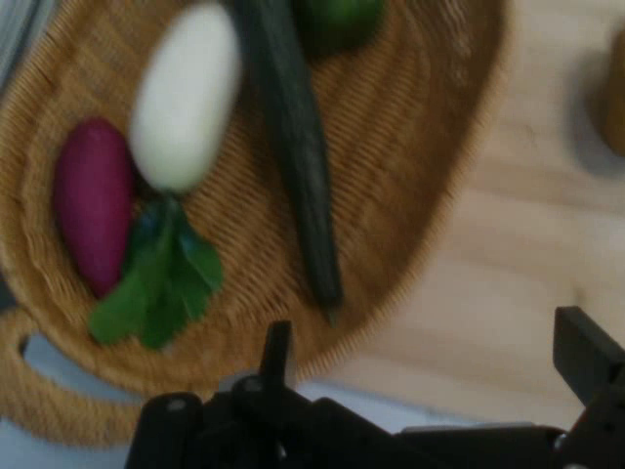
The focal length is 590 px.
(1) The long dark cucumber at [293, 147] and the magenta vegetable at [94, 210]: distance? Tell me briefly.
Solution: Approximately 126 millimeters.
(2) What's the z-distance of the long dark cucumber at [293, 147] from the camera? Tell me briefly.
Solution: About 361 millimeters from the camera.
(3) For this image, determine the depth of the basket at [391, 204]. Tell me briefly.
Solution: Around 386 millimeters.
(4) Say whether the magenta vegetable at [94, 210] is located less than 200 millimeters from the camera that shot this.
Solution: No
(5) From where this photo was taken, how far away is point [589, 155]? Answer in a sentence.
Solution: The depth is 401 millimeters.
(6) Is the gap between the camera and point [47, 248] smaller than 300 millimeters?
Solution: No
